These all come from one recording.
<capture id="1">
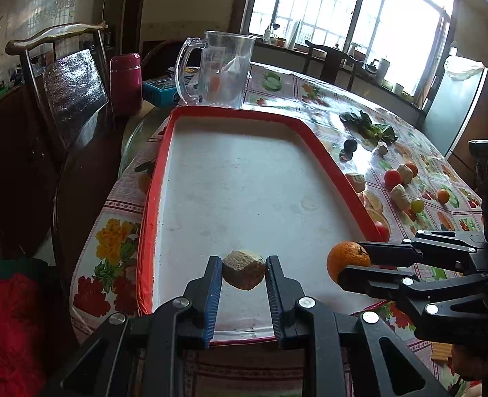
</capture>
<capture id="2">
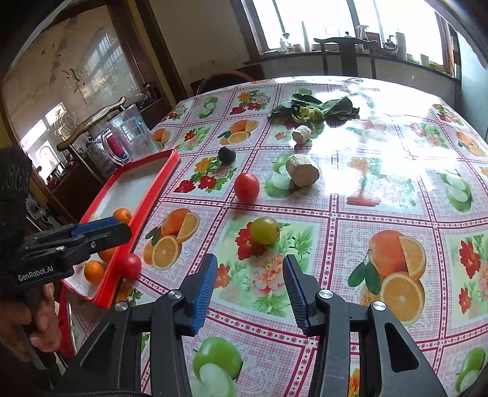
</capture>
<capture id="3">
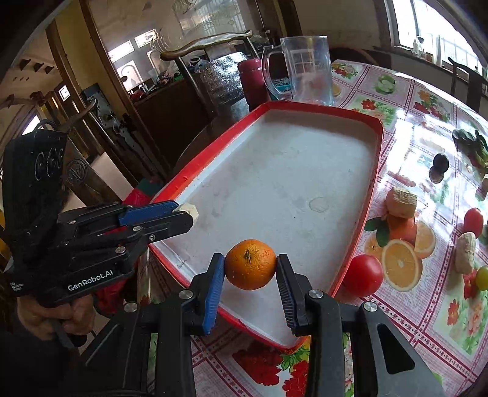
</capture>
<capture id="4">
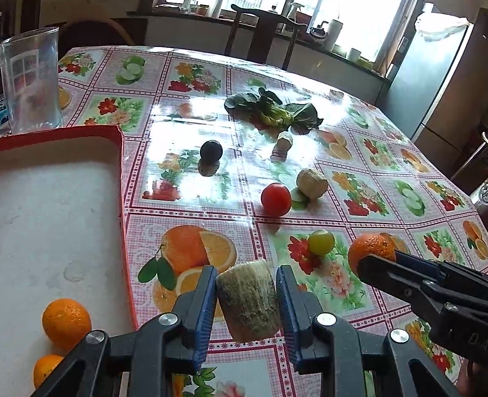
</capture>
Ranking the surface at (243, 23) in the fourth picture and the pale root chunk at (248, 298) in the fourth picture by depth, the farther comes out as the surface at (243, 23) in the fourth picture.
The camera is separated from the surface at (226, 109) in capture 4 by 397 mm.
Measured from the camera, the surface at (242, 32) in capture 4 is 1260 mm away.
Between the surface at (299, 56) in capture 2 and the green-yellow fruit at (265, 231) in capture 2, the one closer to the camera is the green-yellow fruit at (265, 231) in capture 2.
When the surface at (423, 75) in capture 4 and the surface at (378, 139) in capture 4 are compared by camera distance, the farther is the surface at (423, 75) in capture 4.
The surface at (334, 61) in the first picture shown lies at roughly 1222 mm from the camera.
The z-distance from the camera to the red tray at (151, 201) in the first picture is 161 mm.
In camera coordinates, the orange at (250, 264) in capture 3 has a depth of 109 mm.
